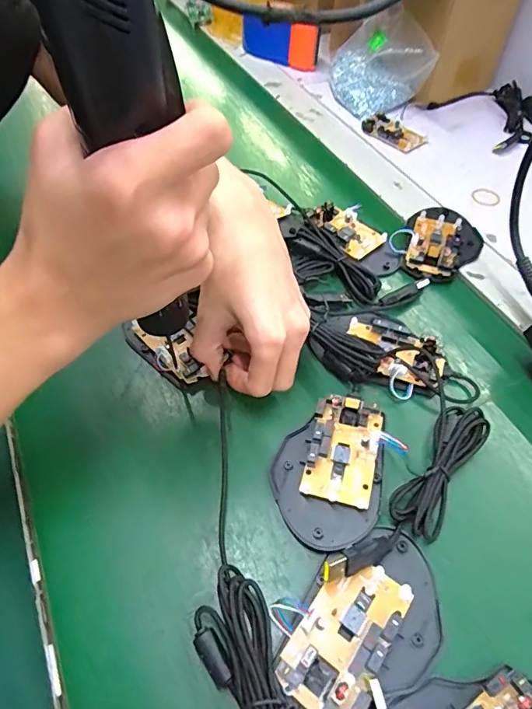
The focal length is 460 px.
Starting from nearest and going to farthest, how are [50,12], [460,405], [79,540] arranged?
[50,12] → [79,540] → [460,405]

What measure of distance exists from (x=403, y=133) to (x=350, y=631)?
547 millimetres

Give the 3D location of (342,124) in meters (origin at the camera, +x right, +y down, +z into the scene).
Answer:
(0.098, -0.295, 0.594)

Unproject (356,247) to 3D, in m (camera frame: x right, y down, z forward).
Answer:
(0.087, -0.103, 0.445)

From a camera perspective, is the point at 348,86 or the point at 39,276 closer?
the point at 39,276

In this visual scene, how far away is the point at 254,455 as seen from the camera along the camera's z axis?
0.323 meters

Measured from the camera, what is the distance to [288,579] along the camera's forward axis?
0.275 meters

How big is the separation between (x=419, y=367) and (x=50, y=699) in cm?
30.8

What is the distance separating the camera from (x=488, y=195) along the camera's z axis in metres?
0.503

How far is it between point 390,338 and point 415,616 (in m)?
0.197

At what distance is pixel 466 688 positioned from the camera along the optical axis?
0.241m

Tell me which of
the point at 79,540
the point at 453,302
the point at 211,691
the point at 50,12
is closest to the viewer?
the point at 50,12

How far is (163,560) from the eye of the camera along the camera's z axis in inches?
11.61

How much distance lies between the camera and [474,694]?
9.39 inches

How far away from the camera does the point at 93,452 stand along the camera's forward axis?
1.120 feet

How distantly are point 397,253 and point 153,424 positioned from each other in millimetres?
277

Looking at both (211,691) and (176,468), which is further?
(176,468)

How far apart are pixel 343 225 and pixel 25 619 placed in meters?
0.407

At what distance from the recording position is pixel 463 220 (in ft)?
1.509

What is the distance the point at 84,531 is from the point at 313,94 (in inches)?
23.88

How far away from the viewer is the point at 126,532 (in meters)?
0.307

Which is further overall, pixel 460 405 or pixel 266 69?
pixel 266 69

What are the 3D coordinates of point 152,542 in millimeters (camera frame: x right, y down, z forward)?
(-74, 123, 302)
